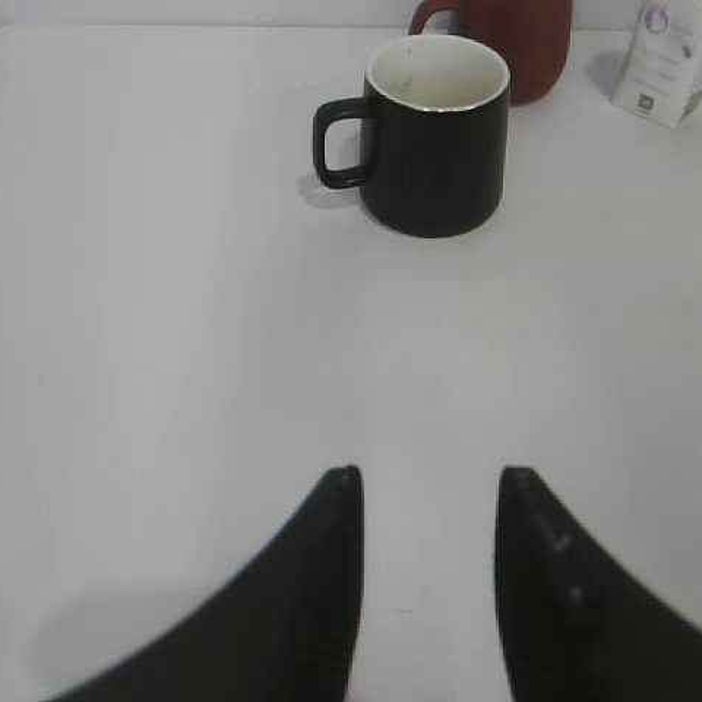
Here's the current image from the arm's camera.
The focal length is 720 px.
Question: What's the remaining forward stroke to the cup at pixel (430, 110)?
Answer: 28.9 cm

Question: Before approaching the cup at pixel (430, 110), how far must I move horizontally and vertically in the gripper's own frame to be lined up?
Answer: Right: 0.5 cm, up: 4.3 cm

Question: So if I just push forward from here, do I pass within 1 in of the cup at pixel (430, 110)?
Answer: No

